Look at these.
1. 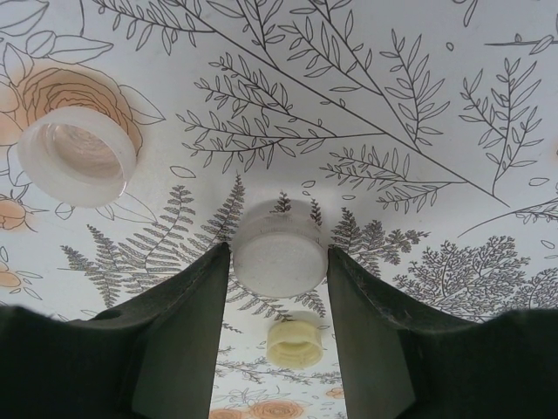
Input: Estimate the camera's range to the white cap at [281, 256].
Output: 0.137 metres
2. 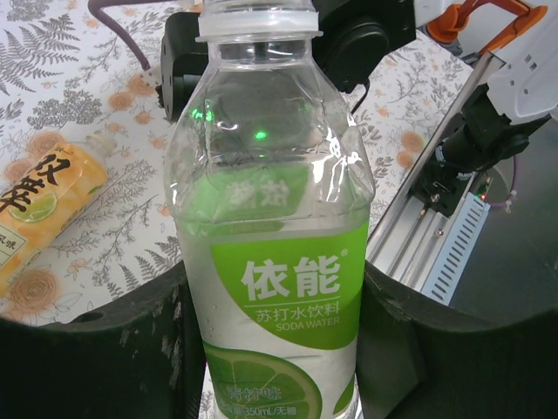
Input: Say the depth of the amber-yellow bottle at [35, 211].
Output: 0.319 metres
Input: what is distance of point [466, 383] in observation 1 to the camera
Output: 0.044 metres
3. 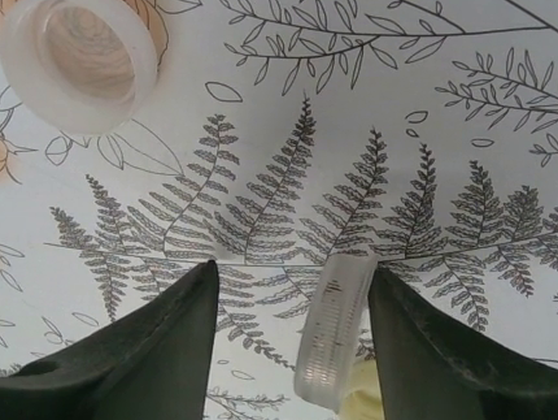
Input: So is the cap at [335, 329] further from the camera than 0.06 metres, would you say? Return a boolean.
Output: True
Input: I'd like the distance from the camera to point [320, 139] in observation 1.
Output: 0.117 metres
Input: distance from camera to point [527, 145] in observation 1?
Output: 0.120 metres
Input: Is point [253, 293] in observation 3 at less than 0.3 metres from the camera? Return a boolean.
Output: True
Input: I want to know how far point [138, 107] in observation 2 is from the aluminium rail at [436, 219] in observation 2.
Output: 0.441 metres
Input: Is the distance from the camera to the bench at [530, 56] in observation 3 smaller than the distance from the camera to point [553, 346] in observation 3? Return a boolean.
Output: True
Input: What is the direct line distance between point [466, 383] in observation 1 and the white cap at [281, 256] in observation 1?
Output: 0.096 metres
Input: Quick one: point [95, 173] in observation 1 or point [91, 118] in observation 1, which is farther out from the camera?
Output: Point [95, 173] in observation 1
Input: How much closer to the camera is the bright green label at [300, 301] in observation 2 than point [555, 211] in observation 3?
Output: 0.034 metres
